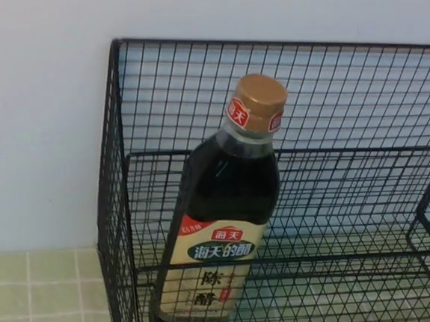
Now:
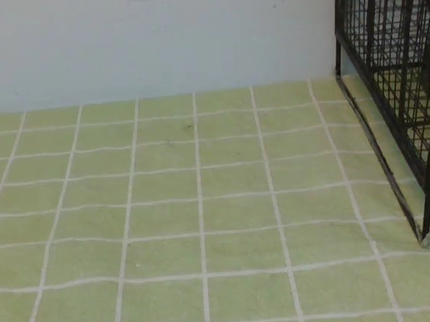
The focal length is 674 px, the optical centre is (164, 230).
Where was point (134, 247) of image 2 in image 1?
out of view
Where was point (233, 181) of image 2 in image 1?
out of view
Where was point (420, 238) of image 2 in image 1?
out of view
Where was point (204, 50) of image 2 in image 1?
out of view
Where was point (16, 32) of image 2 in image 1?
out of view
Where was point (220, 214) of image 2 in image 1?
out of view
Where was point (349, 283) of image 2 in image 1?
out of view
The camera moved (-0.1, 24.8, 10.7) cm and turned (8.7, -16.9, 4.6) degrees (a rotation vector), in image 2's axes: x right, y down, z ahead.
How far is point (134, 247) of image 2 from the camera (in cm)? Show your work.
Match in image 1: out of view, so can't triangulate
Depth by eye ≈ 40.5 cm
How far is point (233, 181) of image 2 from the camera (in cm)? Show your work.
Match in image 1: out of view, so can't triangulate
Depth by eye ≈ 45.5 cm
